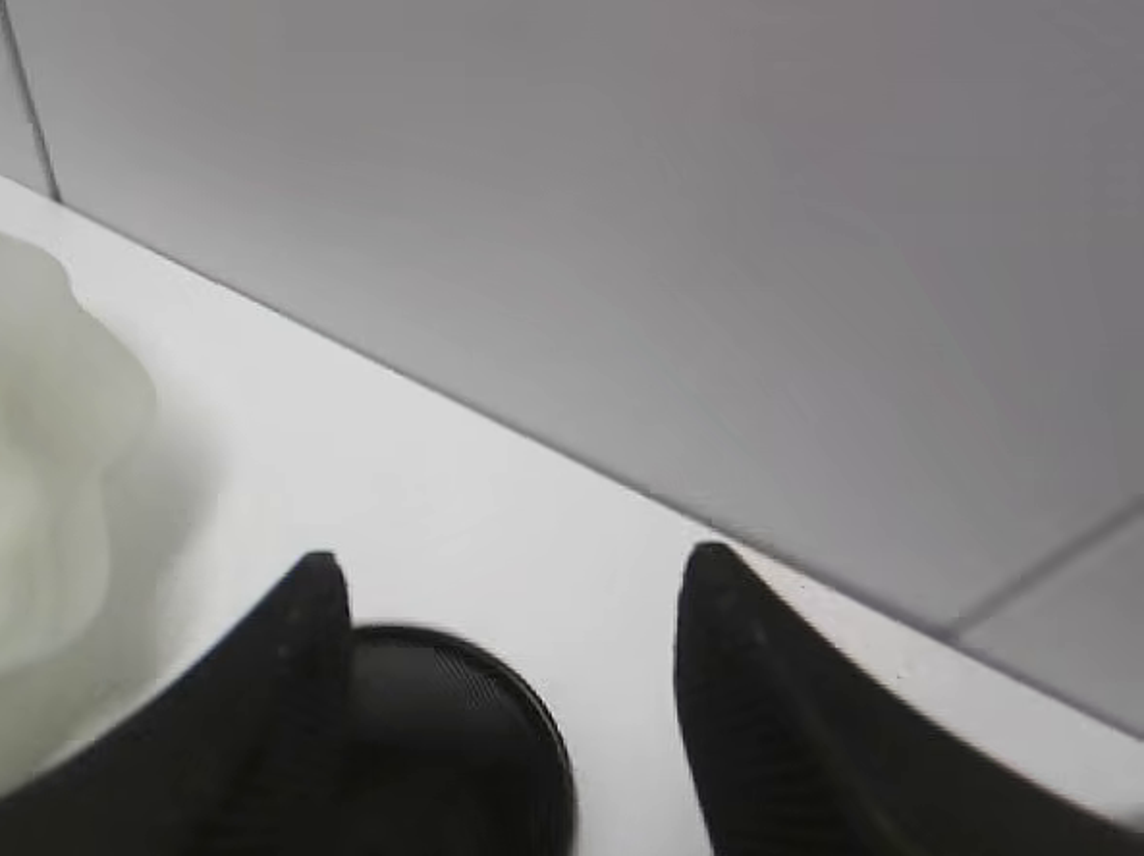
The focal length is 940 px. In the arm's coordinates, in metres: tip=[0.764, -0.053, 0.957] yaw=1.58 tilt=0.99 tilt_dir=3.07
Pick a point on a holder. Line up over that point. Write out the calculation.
Holder: at (471, 774)
Where the gripper would land: (443, 839)
Offset right in the image ≈ 0.007 m
Offset up in the image ≈ 0.017 m
Image right, in the arm's axes = (cos(yaw), sin(yaw)) = (cos(1.58), sin(1.58)) = (-0.009, 1.000)
Image up, in the arm's axes = (-sin(yaw), cos(yaw)) = (-1.000, -0.009)
Move = offset right × image right + offset up × image up = 0.007 × (-0.009, 1.000) + 0.017 × (-1.000, -0.009) = (-0.017, 0.007) m
Target = tip + move = (0.764, -0.053) + (-0.017, 0.007) = (0.747, -0.046) m
Length of the move = √((-0.017)² + 0.007²) = 0.018 m
Lined up before moving (within 0.02 m)? 0.018 < 0.02, so yes
